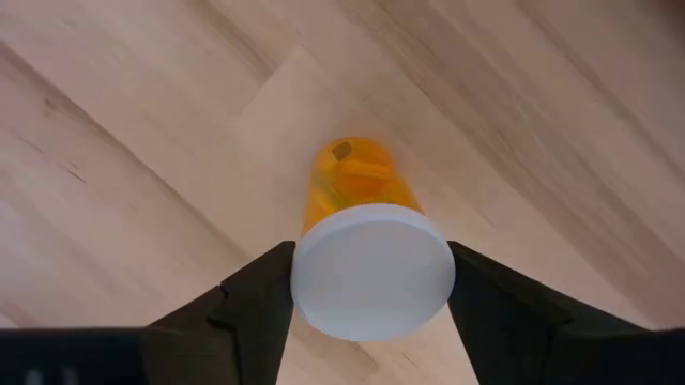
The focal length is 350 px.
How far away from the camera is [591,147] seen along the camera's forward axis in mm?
145

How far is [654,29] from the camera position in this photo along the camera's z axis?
0.13 metres

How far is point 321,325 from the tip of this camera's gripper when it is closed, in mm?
27

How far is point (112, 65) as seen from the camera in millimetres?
160

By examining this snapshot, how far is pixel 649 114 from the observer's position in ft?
0.46

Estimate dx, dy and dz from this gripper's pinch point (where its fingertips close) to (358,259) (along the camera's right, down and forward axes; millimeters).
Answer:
(-6, -2, -21)

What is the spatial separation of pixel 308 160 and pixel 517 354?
0.12m

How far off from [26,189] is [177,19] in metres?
0.12

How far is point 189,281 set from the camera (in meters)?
0.18

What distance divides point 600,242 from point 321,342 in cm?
14.2

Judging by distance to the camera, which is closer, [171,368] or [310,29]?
[171,368]

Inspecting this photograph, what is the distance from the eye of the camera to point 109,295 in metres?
0.19

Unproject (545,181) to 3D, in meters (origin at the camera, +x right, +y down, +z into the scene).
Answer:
(0.090, -0.006, 0.151)

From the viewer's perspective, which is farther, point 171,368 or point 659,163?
point 659,163

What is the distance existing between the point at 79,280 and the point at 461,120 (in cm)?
21.8

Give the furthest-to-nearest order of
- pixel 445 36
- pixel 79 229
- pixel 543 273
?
pixel 79 229 → pixel 543 273 → pixel 445 36

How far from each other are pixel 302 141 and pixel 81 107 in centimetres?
11.0

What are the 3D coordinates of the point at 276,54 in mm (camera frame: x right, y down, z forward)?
(-27, -61, 151)

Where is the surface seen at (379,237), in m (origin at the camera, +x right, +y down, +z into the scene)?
(0.010, 0.011, 0.086)

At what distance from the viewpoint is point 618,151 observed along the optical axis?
0.474 feet

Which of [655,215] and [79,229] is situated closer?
[655,215]

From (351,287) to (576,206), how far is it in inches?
4.72

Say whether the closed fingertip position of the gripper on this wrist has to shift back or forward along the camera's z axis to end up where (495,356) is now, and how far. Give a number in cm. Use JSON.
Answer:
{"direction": "back", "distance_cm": 3.2}

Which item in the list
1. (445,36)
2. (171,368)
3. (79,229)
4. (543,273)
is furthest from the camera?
(79,229)

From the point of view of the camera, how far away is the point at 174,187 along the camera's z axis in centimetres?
17.2

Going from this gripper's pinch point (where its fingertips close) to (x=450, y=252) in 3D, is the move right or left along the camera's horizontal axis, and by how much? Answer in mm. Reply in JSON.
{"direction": "right", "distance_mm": 18}

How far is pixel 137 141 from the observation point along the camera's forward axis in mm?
169
